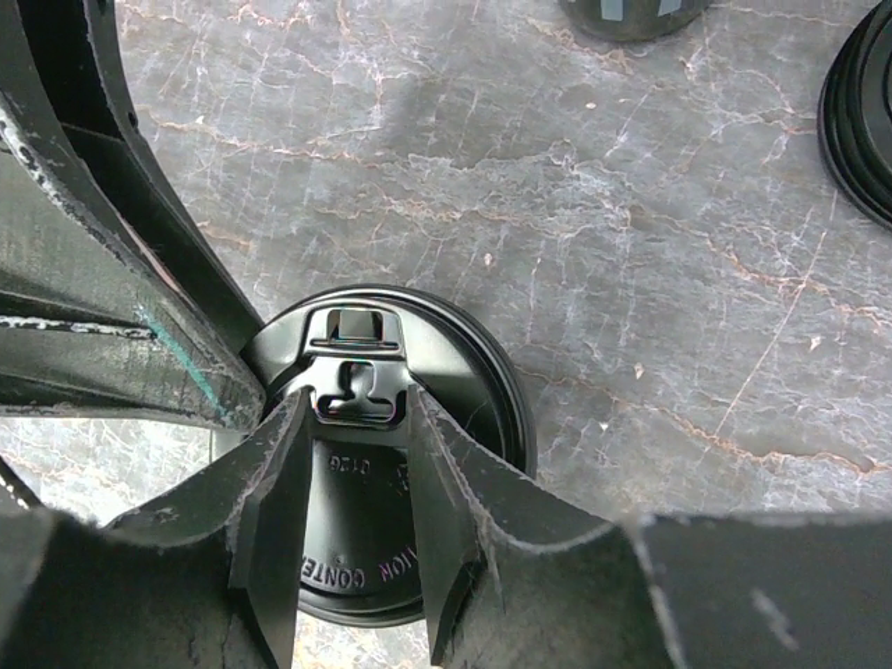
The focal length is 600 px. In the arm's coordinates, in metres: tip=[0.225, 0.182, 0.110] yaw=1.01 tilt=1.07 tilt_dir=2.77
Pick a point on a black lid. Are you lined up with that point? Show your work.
Black lid: at (888, 128)
Going straight down, the gripper lands at: (360, 404)
Gap right in the picture ≈ 0.147 m
Gap up in the picture ≈ 0.085 m
Picture right, in the arm's axes = (cos(yaw), sin(yaw)) = (cos(1.01), sin(1.01)) = (0.532, 0.847)
Picture up, in the arm's axes = (-sin(yaw), cos(yaw)) = (-0.847, 0.532)
Move = gap right · picture right + gap up · picture up = 0.147 · (0.532, 0.847) + 0.085 · (-0.847, 0.532) = (0.006, 0.170) m
New position = tip + move = (0.225, 0.182) + (0.006, 0.170) = (0.231, 0.352) m
Distance to move = √(0.006² + 0.170²) = 0.170 m
Lined up (within 0.02 m)? 0.170 ≥ 0.02, so no
